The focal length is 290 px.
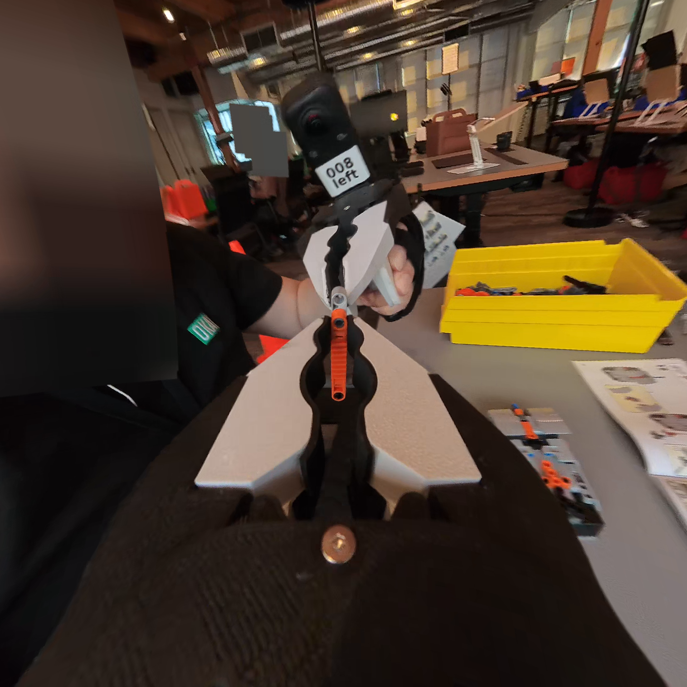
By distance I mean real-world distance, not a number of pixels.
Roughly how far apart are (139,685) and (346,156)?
0.28 meters

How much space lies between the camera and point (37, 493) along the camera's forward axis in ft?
0.61

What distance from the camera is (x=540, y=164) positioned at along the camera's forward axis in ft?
4.44

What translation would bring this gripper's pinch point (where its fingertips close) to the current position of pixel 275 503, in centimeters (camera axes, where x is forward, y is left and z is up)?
(-9.4, 1.2, -4.6)

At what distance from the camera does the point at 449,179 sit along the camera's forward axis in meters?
1.47

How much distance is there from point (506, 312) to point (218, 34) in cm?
726.9

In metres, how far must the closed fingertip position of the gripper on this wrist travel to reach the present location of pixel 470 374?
0.36

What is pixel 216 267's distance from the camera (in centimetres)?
38.4

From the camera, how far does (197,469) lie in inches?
2.62

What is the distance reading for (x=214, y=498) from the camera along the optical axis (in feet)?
0.20

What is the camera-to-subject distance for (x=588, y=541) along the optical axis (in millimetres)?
258

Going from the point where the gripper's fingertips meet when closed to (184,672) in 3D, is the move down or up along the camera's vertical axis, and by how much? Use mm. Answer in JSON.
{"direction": "down", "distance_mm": 56}

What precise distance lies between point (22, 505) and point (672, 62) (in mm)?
3945

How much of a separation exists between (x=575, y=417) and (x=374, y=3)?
682.1cm

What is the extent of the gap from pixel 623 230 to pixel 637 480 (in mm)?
3125

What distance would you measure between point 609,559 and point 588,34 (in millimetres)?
7914

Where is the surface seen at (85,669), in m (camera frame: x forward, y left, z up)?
(0.038, 0.034, -0.043)

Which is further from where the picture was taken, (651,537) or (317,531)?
(651,537)

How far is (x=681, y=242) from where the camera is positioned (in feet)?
6.82

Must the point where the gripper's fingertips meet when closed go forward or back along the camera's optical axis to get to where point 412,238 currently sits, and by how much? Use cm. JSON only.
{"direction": "forward", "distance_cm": 8.1}

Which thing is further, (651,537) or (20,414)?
(651,537)

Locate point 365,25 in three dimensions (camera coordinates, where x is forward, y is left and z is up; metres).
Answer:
(4.892, -0.367, 5.390)

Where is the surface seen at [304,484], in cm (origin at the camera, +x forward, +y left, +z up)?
(7.3, 1.0, -3.6)

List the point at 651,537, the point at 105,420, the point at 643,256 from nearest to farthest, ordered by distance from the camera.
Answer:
the point at 105,420, the point at 651,537, the point at 643,256

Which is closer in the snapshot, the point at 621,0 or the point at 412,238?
the point at 412,238

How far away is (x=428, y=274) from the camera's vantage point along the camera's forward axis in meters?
1.72

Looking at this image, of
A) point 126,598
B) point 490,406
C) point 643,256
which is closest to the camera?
point 126,598
